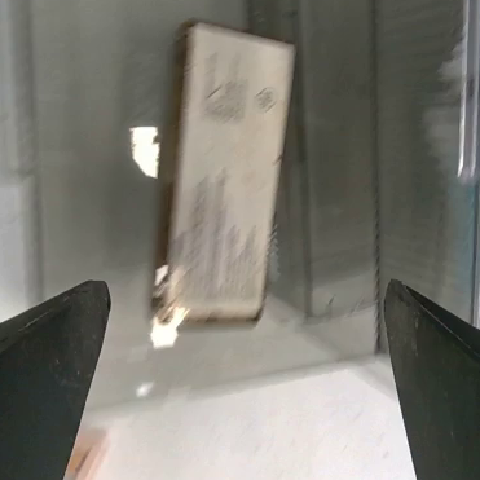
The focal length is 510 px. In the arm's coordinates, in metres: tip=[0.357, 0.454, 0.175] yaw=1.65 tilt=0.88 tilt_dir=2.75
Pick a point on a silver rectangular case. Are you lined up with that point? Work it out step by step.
Silver rectangular case: at (221, 210)
Going straight down, the gripper lands at: (125, 235)
Error right in the image ≈ 0.028 m
Error up in the image ≈ 0.018 m
Image right, in the arm's axes = (cos(yaw), sin(yaw)) = (cos(1.65), sin(1.65)) = (-0.079, 0.997)
Image up, in the arm's axes = (-sin(yaw), cos(yaw)) = (-0.997, -0.079)
Move = error right × image right + error up × image up = 0.028 × (-0.079, 0.997) + 0.018 × (-0.997, -0.079) = (-0.020, 0.026) m
Target = tip + move = (0.357, 0.454) + (-0.020, 0.026) = (0.337, 0.480) m
Length of the move = √((-0.020)² + 0.026²) = 0.033 m
Lined up (within 0.02 m)? 0.033 ≥ 0.02, so no
